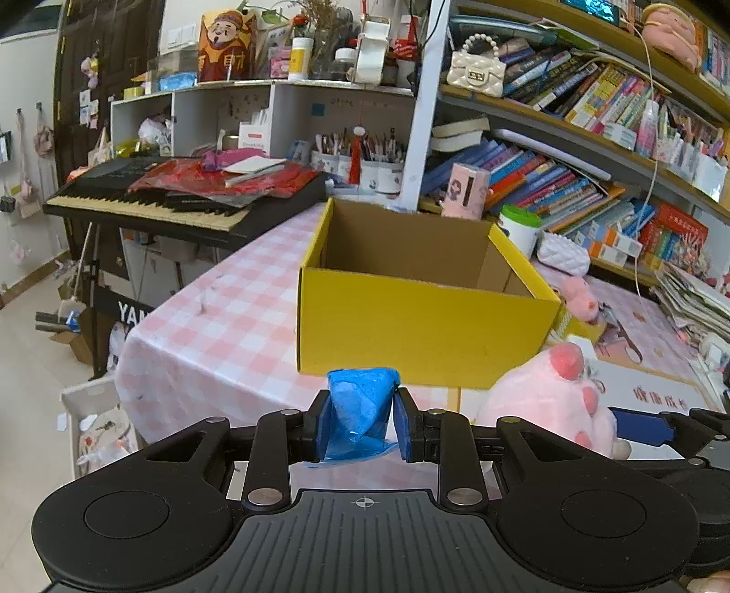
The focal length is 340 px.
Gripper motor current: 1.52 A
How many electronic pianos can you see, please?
Just one.
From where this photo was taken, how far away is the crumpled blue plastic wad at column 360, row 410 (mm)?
135 millimeters
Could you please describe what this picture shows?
A robot gripper holds a crumpled blue item in front of a table with an open yellow box, in a cluttered room with a keyboard and shelves full of books.
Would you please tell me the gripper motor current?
It is 1.52 A.
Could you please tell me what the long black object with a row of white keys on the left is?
It is an electronic piano keyboard.
